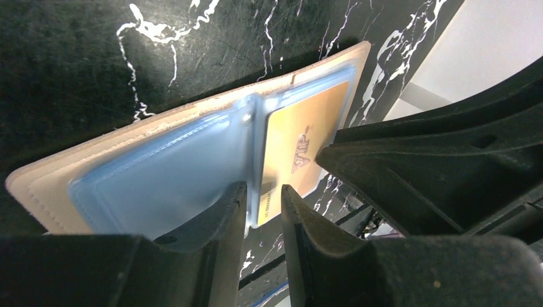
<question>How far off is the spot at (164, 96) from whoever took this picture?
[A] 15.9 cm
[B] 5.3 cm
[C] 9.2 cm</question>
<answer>[C] 9.2 cm</answer>
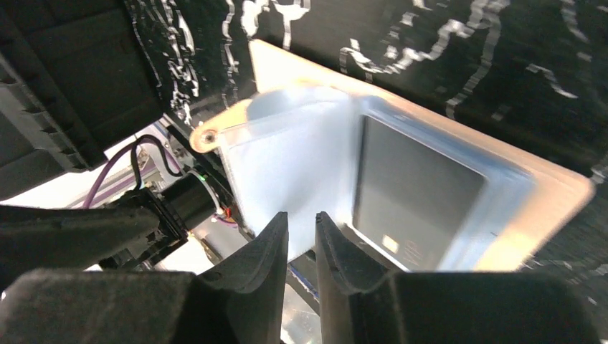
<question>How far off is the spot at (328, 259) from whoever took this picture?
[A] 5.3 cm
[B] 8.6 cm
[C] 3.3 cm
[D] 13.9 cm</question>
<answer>[B] 8.6 cm</answer>
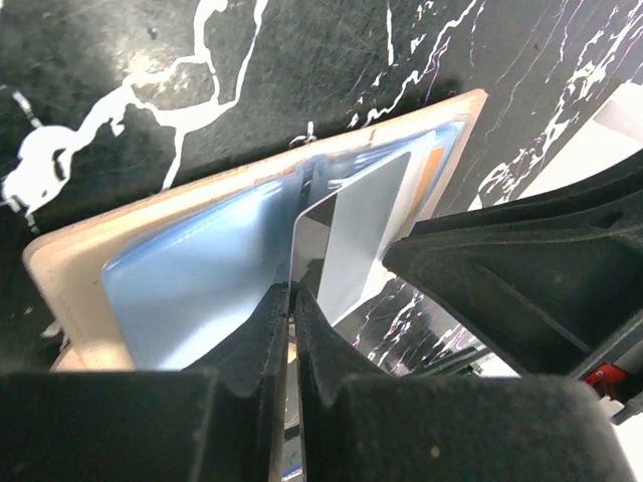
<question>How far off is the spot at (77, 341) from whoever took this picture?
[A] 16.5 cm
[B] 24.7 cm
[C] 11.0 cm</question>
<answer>[C] 11.0 cm</answer>
